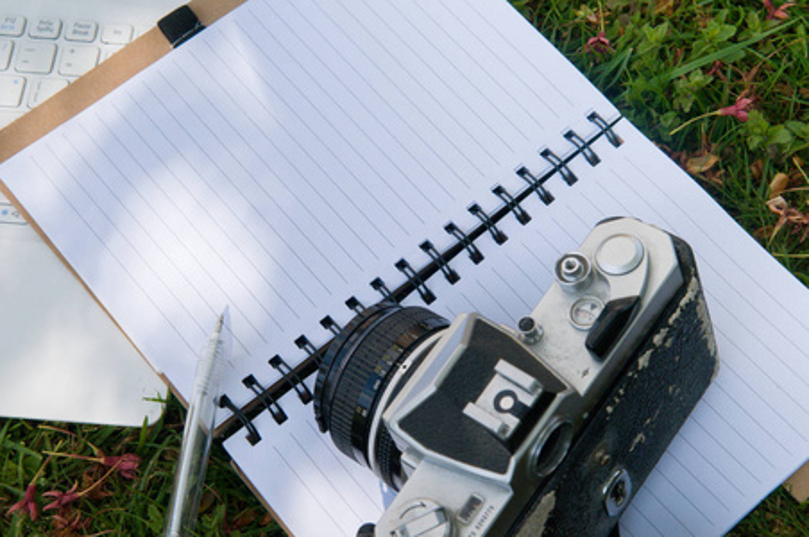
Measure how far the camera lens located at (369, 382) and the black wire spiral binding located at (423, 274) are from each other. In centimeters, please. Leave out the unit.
7.4
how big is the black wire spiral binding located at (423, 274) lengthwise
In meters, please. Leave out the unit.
0.201
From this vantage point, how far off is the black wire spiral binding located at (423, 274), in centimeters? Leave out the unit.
53.9
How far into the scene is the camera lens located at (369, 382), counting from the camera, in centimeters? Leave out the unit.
47.9
